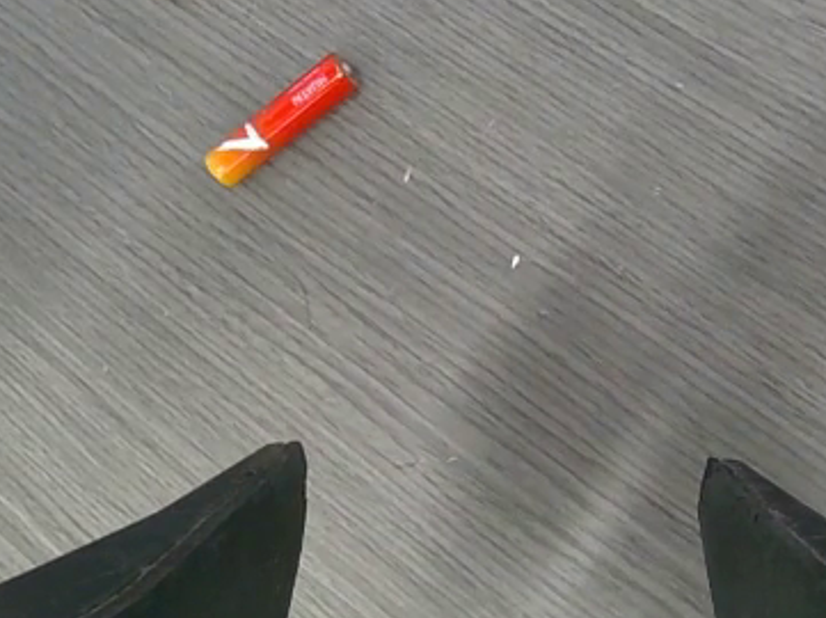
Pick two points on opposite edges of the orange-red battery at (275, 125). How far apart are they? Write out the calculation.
Real span ≈ 4.4 cm
Edges: (213, 175), (349, 67)
Span in the image = sqrt((349 - 213)^2 + (175 - 67)^2) = 174 px
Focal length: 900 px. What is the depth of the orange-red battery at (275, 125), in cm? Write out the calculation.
Distance from the camera = focal length * real span / span in the image = 900 * 4.4 / 174 = 22.8 cm
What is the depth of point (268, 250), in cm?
22.8
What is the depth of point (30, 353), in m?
0.252
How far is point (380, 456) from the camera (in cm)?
22.2
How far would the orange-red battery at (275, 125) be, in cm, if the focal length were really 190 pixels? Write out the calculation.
Distance from the camera = focal length * real span / span in the image = 190 * 4.4 / 174 = 4.8 cm
